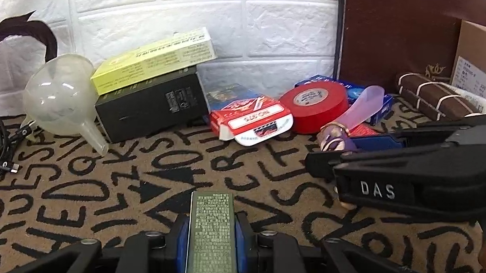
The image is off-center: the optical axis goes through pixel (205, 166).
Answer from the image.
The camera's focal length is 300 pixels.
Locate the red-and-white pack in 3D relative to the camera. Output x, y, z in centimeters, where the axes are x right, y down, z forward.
[2.8, -2.7, 22.4]
